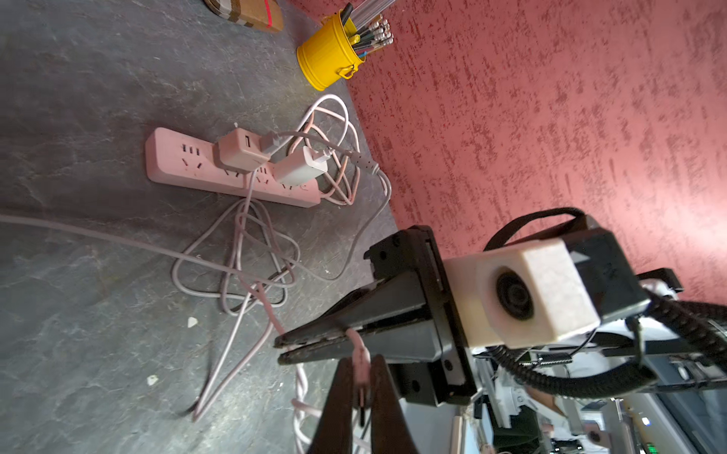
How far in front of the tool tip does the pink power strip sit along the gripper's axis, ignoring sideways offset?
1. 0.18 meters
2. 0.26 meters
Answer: 1
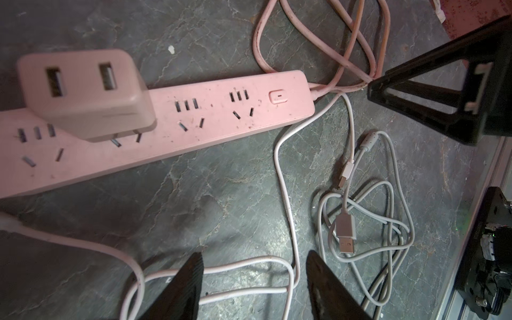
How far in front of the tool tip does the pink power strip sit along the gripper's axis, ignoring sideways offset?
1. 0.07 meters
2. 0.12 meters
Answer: 1
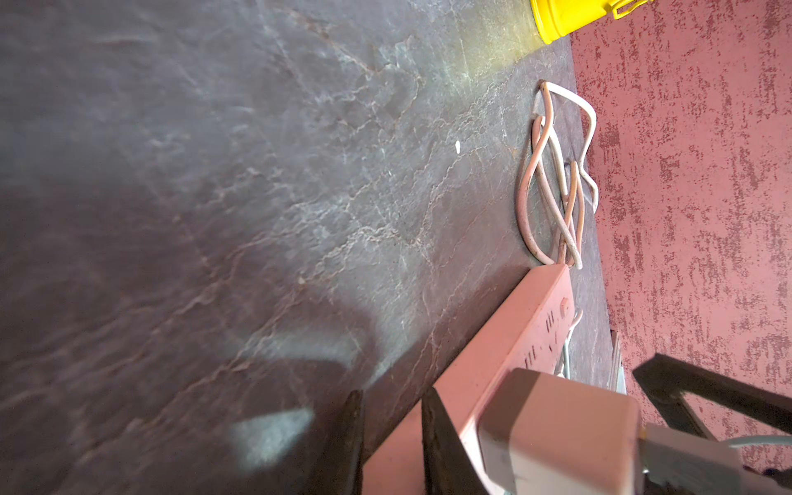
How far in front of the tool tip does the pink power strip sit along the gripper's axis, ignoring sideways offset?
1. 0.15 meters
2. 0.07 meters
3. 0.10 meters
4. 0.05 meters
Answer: 4
